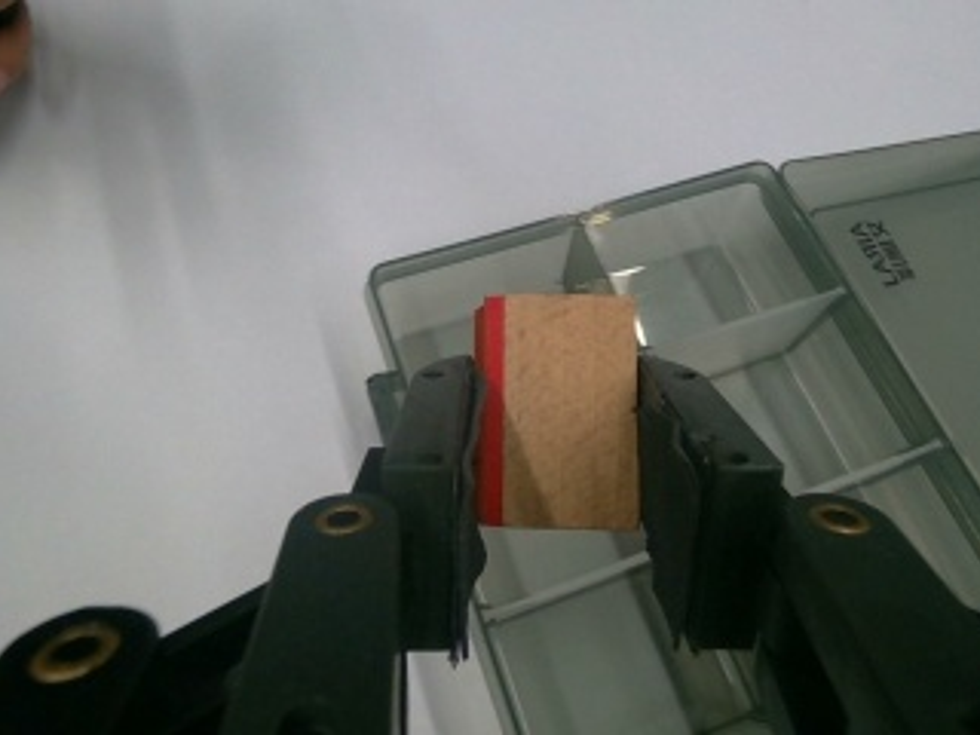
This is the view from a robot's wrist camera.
Query: The small wooden block at [555, 341] — real length?
Options: 2.9cm | 12.0cm | 5.9cm
Result: 2.9cm
Query: width of the small wooden block at [555, 341], in centimeters?
Result: 1.9cm
Query: Can you tell how far the small wooden block at [555, 341] is from the camera?
Options: 8.4cm | 4.0cm
Result: 8.4cm
